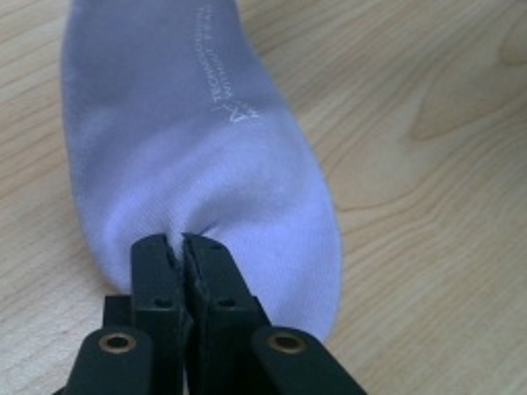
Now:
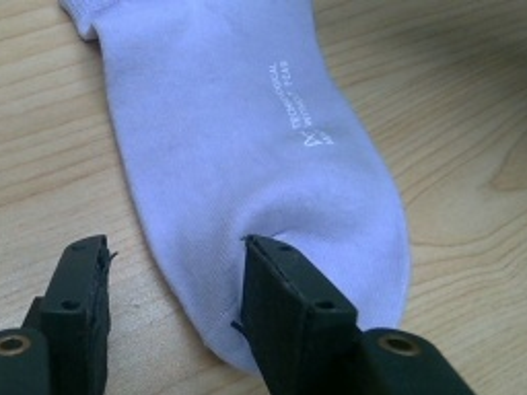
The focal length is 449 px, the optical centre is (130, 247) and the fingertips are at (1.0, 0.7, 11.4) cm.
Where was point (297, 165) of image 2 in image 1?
[227, 146]
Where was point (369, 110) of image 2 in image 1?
[286, 74]
